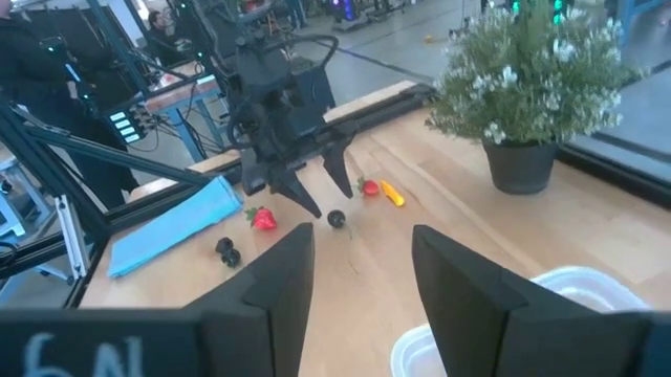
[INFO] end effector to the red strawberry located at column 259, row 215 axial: 0.372m
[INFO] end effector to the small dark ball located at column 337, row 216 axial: 0.332m
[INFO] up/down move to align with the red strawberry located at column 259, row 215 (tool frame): Down by 0.166m
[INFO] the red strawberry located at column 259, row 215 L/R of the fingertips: Left
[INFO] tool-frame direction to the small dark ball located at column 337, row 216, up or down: Down
